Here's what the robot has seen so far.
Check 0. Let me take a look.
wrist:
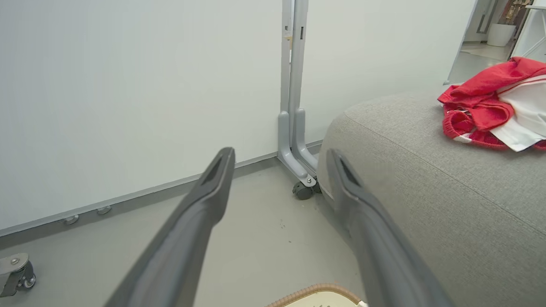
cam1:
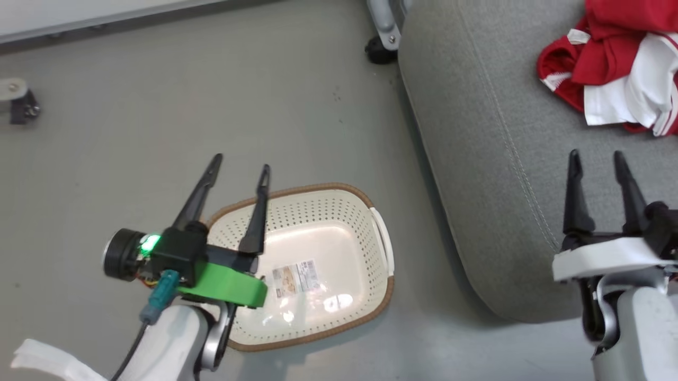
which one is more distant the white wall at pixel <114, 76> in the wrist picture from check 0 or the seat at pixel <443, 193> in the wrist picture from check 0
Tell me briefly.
The white wall, by depth.

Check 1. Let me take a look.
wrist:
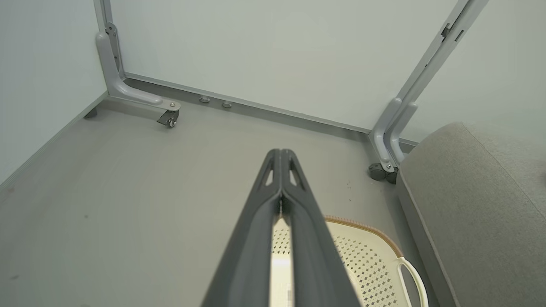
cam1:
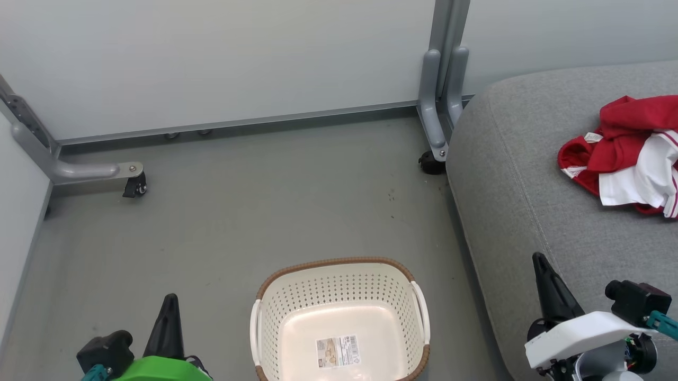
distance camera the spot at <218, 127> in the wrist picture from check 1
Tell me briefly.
It's about 0.809 meters away.

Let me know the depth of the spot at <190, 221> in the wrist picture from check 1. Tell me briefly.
Estimated at 0.558 meters.

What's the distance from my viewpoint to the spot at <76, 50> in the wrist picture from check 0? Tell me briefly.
It's 0.449 meters away.

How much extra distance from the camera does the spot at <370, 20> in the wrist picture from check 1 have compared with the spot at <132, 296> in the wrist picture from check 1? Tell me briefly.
Just about 0.202 meters.

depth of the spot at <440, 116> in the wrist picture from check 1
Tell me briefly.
It's about 0.845 meters away.

